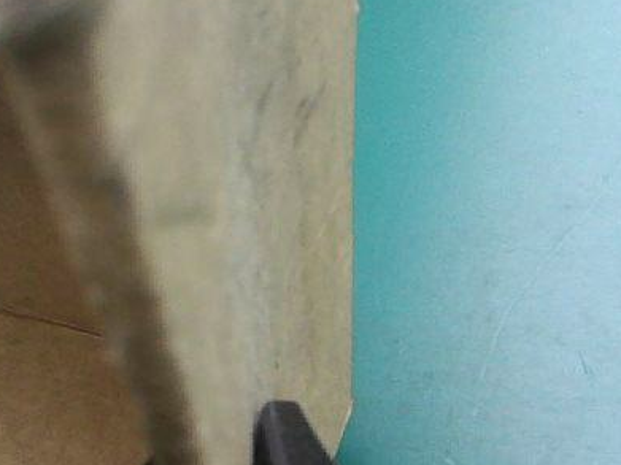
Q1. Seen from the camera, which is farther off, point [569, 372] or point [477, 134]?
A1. point [477, 134]

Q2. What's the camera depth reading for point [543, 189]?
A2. 27.3 centimetres

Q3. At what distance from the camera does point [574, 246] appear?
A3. 26.0 centimetres

